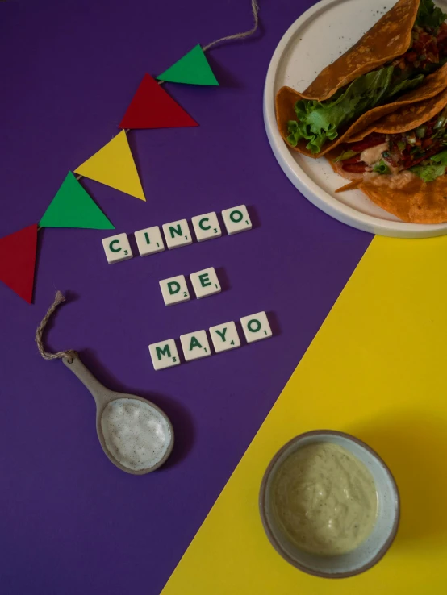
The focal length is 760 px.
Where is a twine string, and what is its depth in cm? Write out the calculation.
Pixel: (42, 328)
Endpoints: (53, 359), (56, 292)
Size in the image = √((56 - 53)² + (359 - 292)²) = 67 px
True size ≈ 4.8 cm
Distance = focal length × true size / size in the image = 760 × 4.8 / 67 = 54.4 cm
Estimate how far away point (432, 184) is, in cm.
57.5
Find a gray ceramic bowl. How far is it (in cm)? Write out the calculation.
Pixel: (369, 544)
Endpoints: (317, 431), (349, 575)
Size in the image = √((349 - 317)² + (575 - 431)²) = 148 px
True size ≈ 9.1 cm
Distance = focal length × true size / size in the image = 760 × 9.1 / 148 = 46.7 cm
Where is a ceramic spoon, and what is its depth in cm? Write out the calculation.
Pixel: (123, 427)
Endpoints: (68, 358), (160, 464)
Size in the image = √((160 - 68)² + (464 - 358)²) = 140 px
True size ≈ 9.8 cm
Distance = focal length × true size / size in the image = 760 × 9.8 / 140 = 53.2 cm
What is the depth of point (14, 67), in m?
0.606
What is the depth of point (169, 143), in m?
0.594
